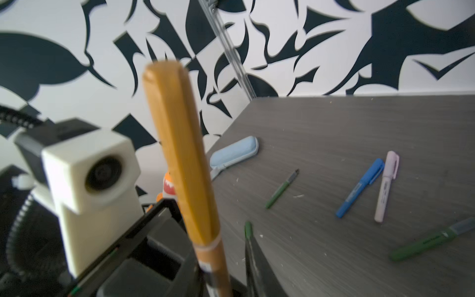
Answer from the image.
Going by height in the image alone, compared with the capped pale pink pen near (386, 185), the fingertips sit lower.
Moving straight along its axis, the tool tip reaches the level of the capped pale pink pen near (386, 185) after 17.7 centimetres.
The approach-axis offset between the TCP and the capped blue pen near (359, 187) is 19.2 centimetres.
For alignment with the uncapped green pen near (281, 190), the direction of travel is right.
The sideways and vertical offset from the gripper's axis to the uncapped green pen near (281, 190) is 12.7 centimetres to the right and 17.6 centimetres down.
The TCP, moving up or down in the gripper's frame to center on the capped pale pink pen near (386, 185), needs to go 9.6 centimetres down.
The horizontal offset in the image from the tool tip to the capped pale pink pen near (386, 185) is 27.8 centimetres to the right.
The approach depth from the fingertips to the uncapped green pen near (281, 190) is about 26.1 centimetres.
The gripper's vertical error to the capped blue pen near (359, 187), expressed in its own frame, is 11.3 centimetres down.
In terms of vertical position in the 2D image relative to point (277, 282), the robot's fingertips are further up.
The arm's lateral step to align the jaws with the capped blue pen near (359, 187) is 24.7 centimetres to the right.
